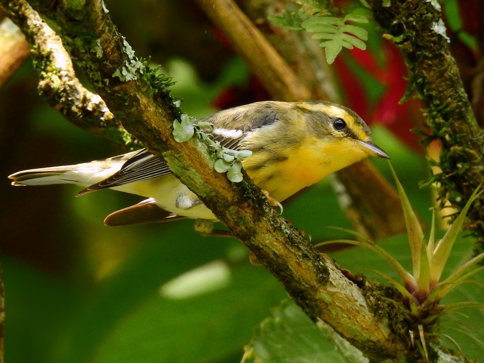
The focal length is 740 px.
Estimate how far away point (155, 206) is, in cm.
26.6
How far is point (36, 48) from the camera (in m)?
0.259
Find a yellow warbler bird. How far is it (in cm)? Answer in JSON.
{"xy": [241, 127], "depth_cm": 24.9}
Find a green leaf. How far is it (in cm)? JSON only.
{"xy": [410, 227], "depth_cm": 21.1}
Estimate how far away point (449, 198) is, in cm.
23.7
